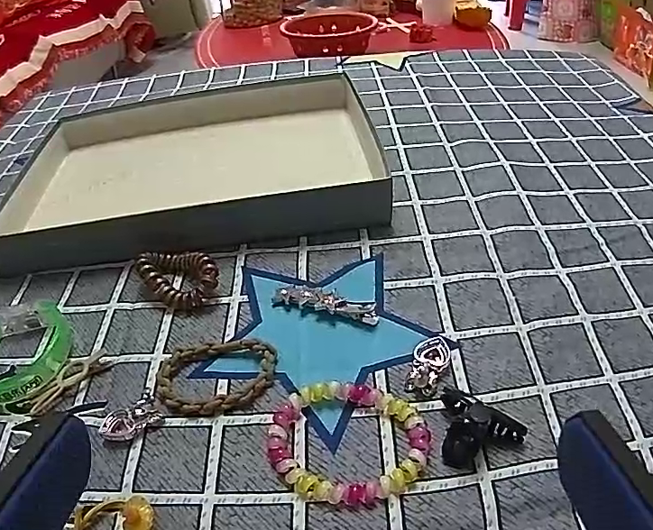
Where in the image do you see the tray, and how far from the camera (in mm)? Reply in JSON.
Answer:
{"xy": [192, 177], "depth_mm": 433}

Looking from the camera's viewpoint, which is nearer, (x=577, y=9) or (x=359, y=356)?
(x=359, y=356)

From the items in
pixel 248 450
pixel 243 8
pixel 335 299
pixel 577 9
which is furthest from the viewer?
pixel 577 9

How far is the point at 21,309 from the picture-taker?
0.318 meters

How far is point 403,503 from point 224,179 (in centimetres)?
29.2

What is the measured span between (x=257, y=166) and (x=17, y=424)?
272 mm

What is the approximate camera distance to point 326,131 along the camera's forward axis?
48.5 centimetres

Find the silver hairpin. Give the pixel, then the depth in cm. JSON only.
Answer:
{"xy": [326, 306], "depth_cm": 30.3}

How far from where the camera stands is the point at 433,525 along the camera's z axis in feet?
0.669

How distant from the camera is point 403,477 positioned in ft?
0.712

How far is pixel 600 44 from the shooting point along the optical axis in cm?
238.0

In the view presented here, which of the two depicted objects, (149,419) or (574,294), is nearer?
(149,419)

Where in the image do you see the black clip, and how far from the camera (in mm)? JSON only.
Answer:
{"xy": [475, 426], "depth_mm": 221}

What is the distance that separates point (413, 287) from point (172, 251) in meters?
0.159

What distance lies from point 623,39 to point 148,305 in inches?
99.81

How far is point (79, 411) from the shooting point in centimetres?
26.1

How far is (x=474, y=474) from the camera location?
0.221 metres

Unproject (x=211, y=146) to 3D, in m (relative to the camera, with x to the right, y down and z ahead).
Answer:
(-0.102, -0.105, 0.477)

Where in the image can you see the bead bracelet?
(351, 441)

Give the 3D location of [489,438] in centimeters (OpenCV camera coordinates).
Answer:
(7.3, 7.8, 23.4)

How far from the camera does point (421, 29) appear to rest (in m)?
1.063
